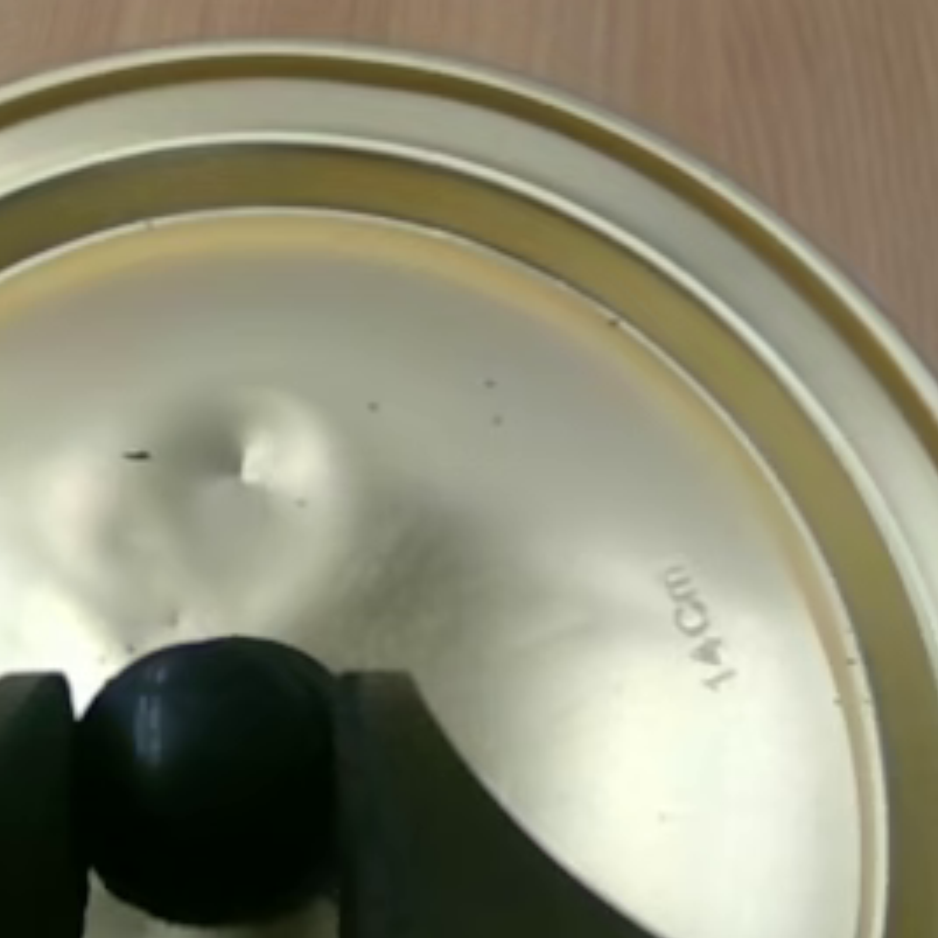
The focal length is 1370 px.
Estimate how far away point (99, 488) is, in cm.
15.3
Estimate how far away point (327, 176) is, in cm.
15.9
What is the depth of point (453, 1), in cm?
42.2
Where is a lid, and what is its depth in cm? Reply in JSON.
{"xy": [365, 358], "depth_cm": 15.6}
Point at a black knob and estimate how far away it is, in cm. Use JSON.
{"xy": [208, 743], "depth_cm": 11.4}
